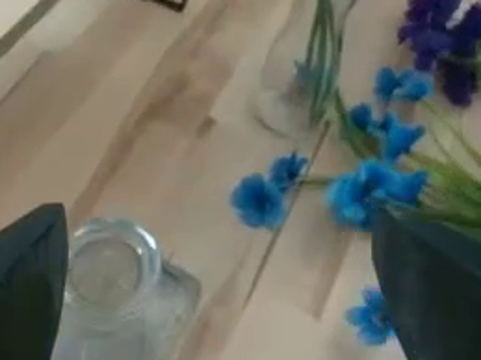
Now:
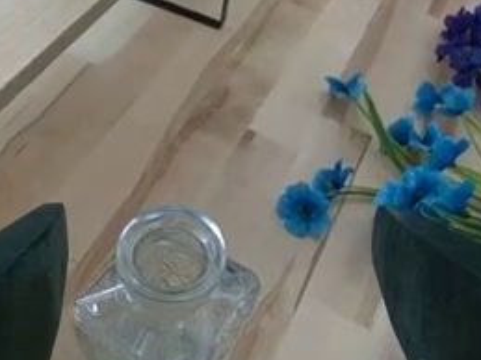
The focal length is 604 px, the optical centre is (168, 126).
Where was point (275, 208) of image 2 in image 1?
[230, 200]
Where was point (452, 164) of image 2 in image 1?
[407, 151]
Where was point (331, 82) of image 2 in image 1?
[292, 66]
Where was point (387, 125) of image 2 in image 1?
[348, 110]
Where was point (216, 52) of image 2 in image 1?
[176, 37]
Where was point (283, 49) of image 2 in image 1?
[244, 32]
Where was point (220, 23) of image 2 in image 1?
[181, 5]
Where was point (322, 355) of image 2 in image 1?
[271, 347]
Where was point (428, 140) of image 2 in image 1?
[385, 126]
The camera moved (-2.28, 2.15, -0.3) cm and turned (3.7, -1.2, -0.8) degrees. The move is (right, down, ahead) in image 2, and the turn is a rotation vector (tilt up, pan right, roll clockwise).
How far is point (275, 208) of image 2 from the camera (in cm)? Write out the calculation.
In image 1: (230, 200)
Lens distortion: small
Without the rotation = (230, 200) rotated by (-3.7, 1.2, 0.8) degrees = (242, 241)
Parallax in x = 242 - 275 = -33 px
Pixels from centre = 242 - 168 = 74 px
Depth = (focal length * move right - pixels from centre * move ahead) / parallax = (604 * (-2.28) - 74 * (-0.3)) / (-33) = (-1377.12 - (-22.2)) / (-33) = -1354.92 / (-33) = 41.1 cm
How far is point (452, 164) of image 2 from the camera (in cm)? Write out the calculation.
In image 1: (407, 151)
Lens distortion: small
Without the rotation = (407, 151) rotated by (-3.7, 1.2, 0.8) degrees = (422, 194)
Parallax in x = 422 - 452 = -30 px
Pixels from centre = 422 - 168 = 254 px
Depth = (focal length * move right - pixels from centre * move ahead) / parallax = (604 * (-2.28) - 254 * (-0.3)) / (-30) = (-1377.12 - (-76.2)) / (-30) = -1300.92 / (-30) = 43.4 cm
